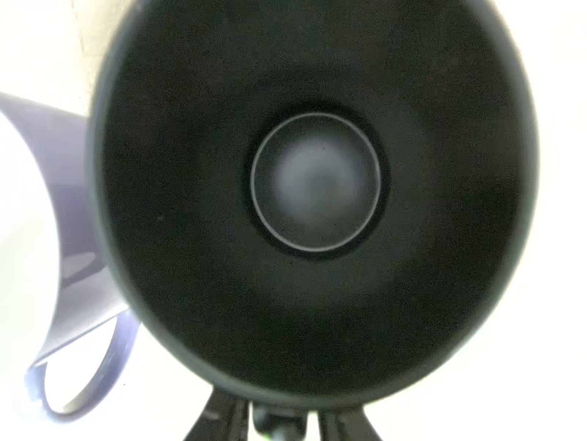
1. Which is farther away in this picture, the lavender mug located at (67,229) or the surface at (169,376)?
surface at (169,376)
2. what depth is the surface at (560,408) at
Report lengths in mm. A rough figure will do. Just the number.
136
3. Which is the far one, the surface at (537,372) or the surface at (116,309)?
surface at (537,372)
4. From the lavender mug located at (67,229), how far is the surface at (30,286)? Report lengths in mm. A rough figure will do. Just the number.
18
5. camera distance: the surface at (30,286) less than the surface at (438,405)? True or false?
True.
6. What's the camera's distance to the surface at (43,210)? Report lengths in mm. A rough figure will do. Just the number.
65
